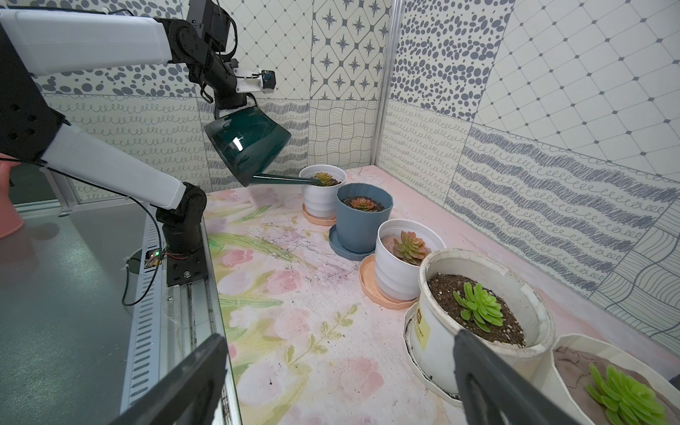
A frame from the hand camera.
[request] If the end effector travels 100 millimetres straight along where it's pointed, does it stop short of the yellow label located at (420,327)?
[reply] Yes
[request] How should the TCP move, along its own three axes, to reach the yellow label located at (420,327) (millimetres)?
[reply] It's 125 millimetres right, 224 millimetres down and 185 millimetres forward.
